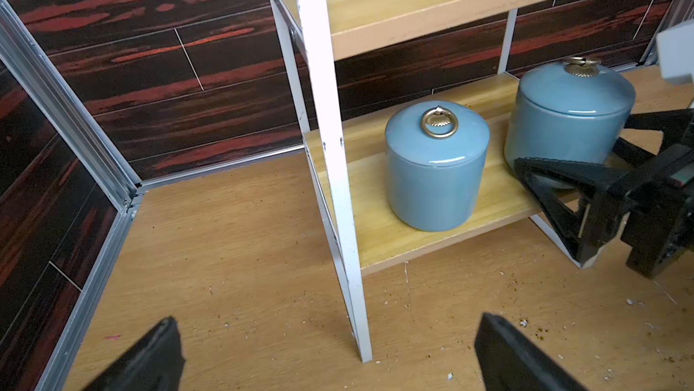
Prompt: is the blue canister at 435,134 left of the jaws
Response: No.

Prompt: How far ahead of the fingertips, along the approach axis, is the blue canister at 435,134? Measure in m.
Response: 0.133 metres more.

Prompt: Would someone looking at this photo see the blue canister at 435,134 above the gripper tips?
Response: Yes.

